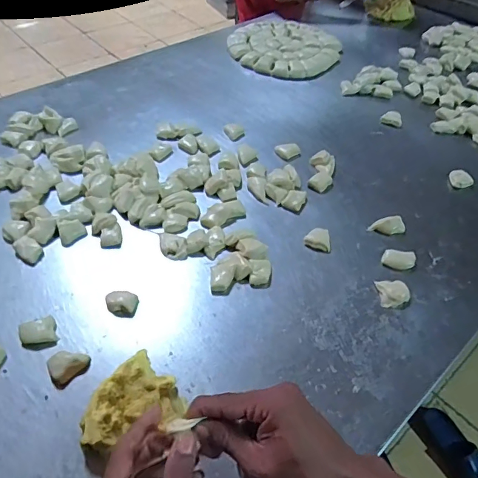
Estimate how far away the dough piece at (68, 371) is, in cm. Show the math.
Edge pixels: (52, 382), (89, 355)
Real size ≈ 5.5 cm
Size in pixels = sqrt((89 - 52)^2 + (382 - 355)^2) = 46 px
Focal length ≈ 420 px
Depth = focal length * real size / size in pixels = 420 * 5.5 / 46 = 50.2 cm
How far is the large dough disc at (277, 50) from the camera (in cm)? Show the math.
Edge pixels: (226, 38), (338, 61)
Real size ≈ 31.5 cm
Size in pixels = sqrt((338 - 226)^2 + (61 - 38)^2) = 114 px
Depth = focal length * real size / size in pixels = 420 * 31.5 / 114 = 116.1 cm
